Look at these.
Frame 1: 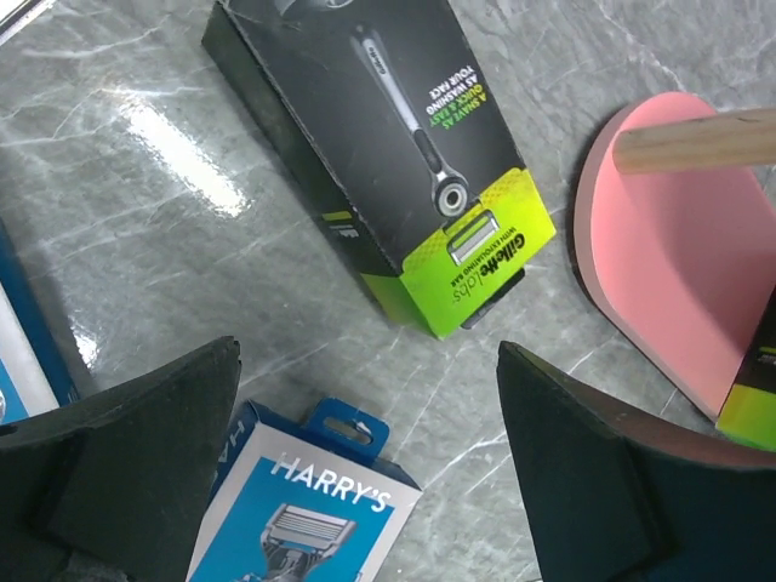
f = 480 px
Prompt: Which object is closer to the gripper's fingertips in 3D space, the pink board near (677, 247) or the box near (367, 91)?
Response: box

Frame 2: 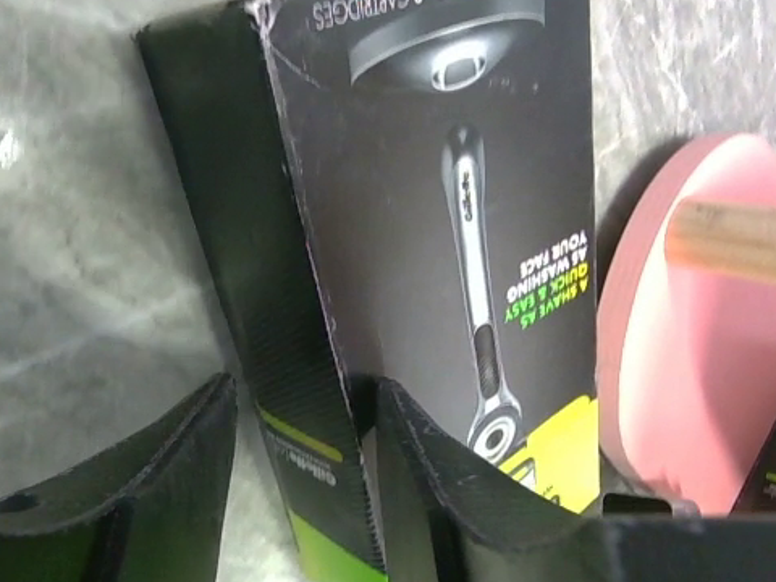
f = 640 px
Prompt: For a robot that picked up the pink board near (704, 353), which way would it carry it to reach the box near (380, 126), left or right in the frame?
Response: left

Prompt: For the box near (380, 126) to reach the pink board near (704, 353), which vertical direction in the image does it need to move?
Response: down

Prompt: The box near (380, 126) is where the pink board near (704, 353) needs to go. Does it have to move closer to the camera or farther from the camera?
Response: closer

